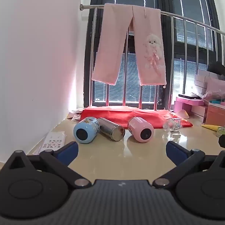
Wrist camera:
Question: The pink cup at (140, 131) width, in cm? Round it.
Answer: 8

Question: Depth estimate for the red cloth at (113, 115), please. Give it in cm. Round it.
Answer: 81

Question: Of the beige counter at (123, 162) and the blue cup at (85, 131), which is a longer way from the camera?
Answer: blue cup

